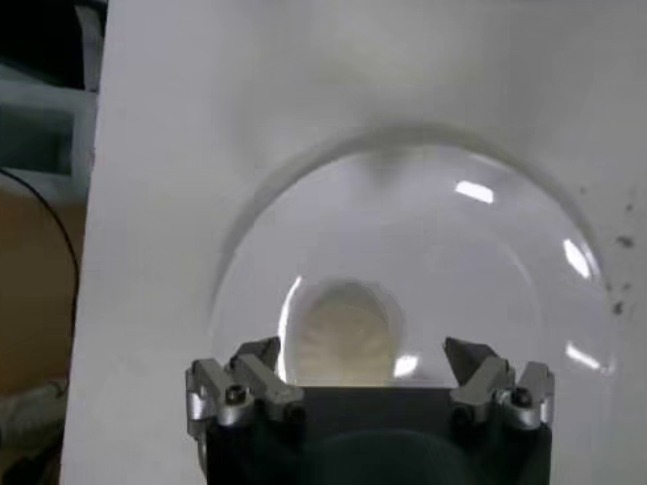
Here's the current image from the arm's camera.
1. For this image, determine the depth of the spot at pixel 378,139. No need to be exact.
14 in
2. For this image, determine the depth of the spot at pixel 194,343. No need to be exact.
14 in
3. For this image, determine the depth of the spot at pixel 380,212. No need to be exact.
14 in
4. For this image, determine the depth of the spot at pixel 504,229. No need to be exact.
14 in
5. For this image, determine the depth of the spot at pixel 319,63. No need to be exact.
14 in
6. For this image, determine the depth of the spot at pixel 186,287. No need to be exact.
14 in
